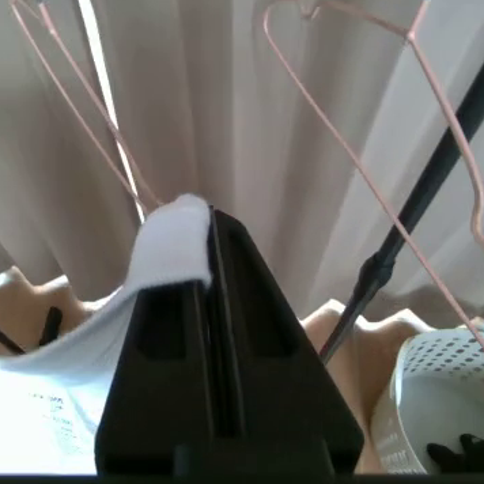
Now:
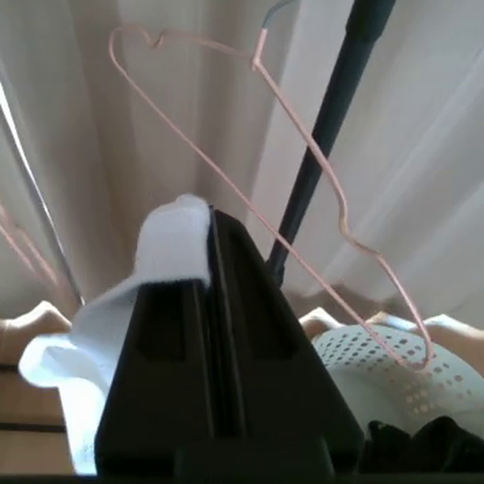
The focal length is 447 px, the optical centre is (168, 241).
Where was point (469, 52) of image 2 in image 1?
out of view
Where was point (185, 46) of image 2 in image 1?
[293, 27]
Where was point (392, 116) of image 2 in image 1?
out of view
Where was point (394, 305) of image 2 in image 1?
out of view
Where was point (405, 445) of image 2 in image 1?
out of view
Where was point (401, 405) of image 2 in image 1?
out of view
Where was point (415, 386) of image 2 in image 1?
out of view
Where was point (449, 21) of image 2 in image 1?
out of view
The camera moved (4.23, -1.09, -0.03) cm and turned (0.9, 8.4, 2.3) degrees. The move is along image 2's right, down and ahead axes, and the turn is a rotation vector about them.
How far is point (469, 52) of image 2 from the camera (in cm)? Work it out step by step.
Match in image 1: out of view, so can't triangulate
Depth: about 55.4 cm
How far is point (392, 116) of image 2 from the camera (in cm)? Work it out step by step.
Match in image 1: out of view, so can't triangulate
Depth: about 66.0 cm
